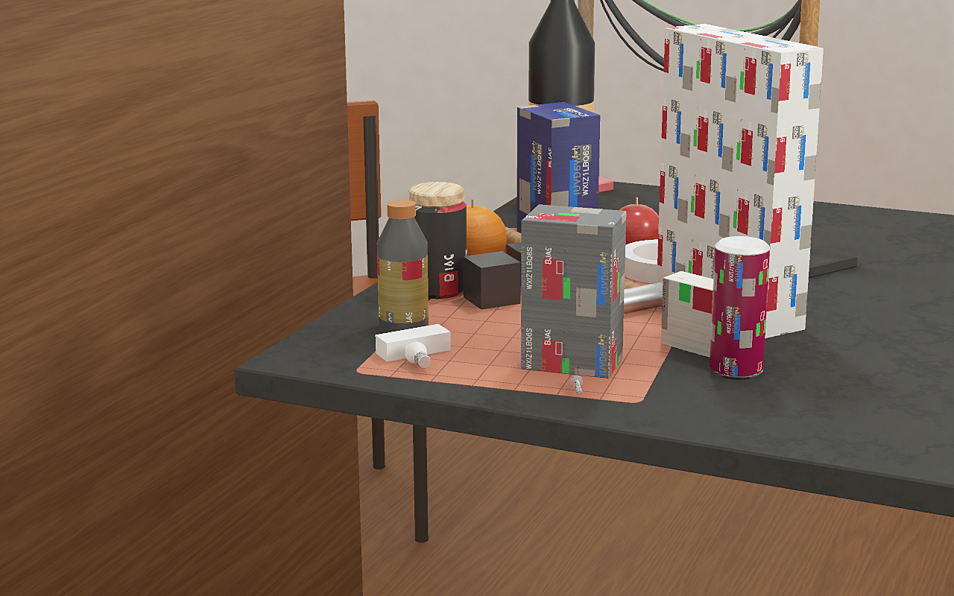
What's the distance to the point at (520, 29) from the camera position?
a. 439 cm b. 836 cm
a
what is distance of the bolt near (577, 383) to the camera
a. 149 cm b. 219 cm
a
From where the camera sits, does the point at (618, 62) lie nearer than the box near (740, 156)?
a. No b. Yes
a
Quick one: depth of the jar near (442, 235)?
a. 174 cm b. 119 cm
a
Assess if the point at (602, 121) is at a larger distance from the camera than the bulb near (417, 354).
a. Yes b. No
a
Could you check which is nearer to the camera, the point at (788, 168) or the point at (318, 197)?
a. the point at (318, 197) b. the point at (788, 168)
b
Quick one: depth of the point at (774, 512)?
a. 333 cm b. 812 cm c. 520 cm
a
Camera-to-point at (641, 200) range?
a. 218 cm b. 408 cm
a
